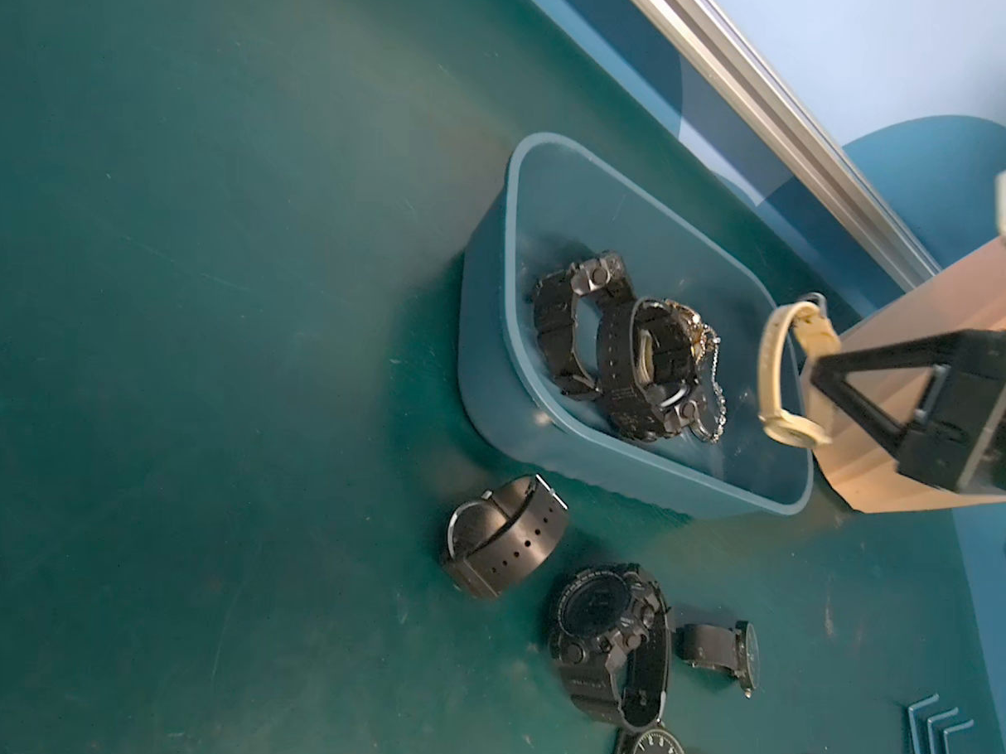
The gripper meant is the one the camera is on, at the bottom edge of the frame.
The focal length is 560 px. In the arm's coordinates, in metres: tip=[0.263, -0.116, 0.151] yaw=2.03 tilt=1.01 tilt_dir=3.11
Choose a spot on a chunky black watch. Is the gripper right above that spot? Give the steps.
Chunky black watch: at (717, 648)
Going straight down, the gripper lands at: (278, 712)
Gap right in the picture ≈ 0.232 m
Gap up in the picture ≈ 0.023 m
Picture right, in the arm's axes = (cos(yaw), sin(yaw)) = (cos(2.03), sin(2.03)) = (-0.443, 0.896)
Picture up, in the arm's axes = (-sin(yaw), cos(yaw)) = (-0.896, -0.443)
Move = gap right × picture right + gap up × picture up = 0.232 × (-0.443, 0.896) + 0.023 × (-0.896, -0.443) = (-0.123, 0.198) m
New position = tip + move = (0.263, -0.116) + (-0.123, 0.198) = (0.140, 0.082) m
Distance to move = √((-0.123)² + 0.198²) = 0.233 m
Lined up (within 0.02 m)? 0.233 ≥ 0.02, so no
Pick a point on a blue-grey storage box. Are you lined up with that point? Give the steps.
Blue-grey storage box: at (568, 213)
Going straight down, the gripper lands at: (278, 712)
Gap right in the picture ≈ 0.116 m
Gap up in the picture ≈ 0.244 m
Picture right, in the arm's axes = (cos(yaw), sin(yaw)) = (cos(2.03), sin(2.03)) = (-0.443, 0.896)
Picture up, in the arm's axes = (-sin(yaw), cos(yaw)) = (-0.896, -0.443)
Move = gap right × picture right + gap up × picture up = 0.116 × (-0.443, 0.896) + 0.244 × (-0.896, -0.443) = (-0.270, -0.004) m
New position = tip + move = (0.263, -0.116) + (-0.270, -0.004) = (-0.007, -0.120) m
Distance to move = √((-0.270)² + (-0.004)²) = 0.270 m
Lined up (within 0.02 m)? 0.270 ≥ 0.02, so no
